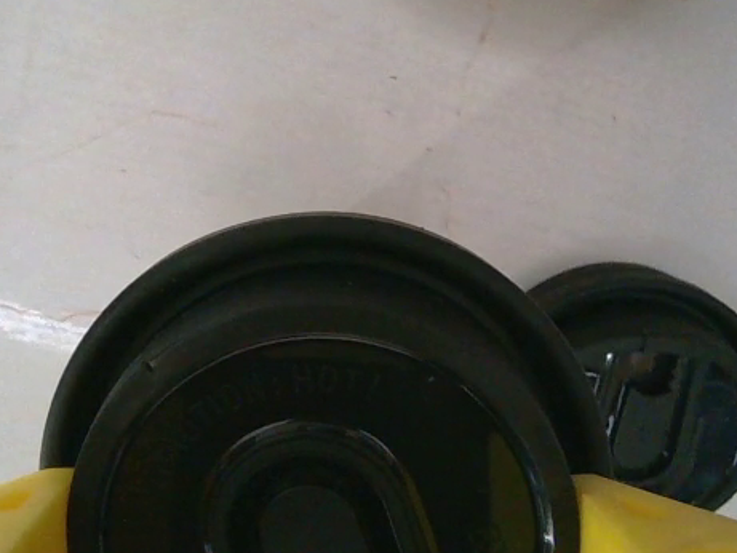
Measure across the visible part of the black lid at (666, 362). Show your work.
True size ≈ 7.6 cm
Endpoints: (619, 263), (730, 496)
Apparent size = sqrt((730 - 619)^2 + (496 - 263)^2) = 258 px
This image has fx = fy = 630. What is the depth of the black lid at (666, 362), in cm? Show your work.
Distance from the camera = focal length * true size / apparent size = 630 * 7.6 / 258 = 18.6 cm
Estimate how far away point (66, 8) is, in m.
0.186
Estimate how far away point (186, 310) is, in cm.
8.9
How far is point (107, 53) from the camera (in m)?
0.189
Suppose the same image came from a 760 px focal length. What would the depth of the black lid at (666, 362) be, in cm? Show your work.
Distance from the camera = focal length * true size / apparent size = 760 * 7.6 / 258 = 22.4 cm
